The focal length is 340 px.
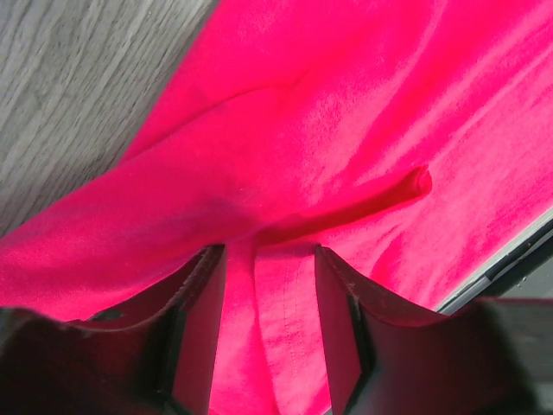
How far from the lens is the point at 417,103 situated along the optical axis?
0.14 metres

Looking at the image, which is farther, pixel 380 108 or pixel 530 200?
pixel 530 200

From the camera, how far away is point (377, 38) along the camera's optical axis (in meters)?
0.12

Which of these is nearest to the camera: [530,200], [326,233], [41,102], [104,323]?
[104,323]

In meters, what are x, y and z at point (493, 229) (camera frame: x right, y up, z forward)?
(0.129, -0.012, 0.201)

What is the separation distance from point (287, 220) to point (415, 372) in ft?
0.33

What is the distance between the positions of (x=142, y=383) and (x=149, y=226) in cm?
7.9

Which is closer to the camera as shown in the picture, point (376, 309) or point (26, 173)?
point (376, 309)

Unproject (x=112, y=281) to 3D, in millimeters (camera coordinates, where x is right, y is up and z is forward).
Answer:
(-67, -29, 137)

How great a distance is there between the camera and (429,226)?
0.625 feet

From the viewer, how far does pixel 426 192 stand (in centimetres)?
15.8

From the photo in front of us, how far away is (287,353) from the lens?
19.4 centimetres

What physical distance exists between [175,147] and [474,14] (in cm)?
12.4

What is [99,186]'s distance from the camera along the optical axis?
12.3 centimetres

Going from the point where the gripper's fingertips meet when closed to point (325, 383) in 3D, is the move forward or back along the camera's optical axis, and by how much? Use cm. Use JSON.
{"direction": "forward", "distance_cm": 7.1}

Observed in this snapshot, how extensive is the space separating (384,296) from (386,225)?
86mm

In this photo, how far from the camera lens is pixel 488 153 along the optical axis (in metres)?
0.17

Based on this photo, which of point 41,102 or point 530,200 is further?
point 530,200

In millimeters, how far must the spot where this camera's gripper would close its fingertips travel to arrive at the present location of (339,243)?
35

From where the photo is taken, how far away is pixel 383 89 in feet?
0.42

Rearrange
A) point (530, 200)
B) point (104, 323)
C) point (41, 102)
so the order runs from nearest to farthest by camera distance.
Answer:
point (104, 323) < point (41, 102) < point (530, 200)

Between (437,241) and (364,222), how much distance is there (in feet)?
0.22

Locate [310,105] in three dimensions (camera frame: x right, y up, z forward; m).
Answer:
(0.012, 0.037, 0.121)

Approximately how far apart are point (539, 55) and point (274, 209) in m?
0.13

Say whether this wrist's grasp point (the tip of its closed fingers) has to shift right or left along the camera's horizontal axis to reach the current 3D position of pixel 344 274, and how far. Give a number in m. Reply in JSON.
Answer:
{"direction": "right", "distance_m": 0.024}

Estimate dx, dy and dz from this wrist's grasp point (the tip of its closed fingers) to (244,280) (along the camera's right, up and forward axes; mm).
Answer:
(-12, -16, 16)

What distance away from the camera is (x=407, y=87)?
135 mm
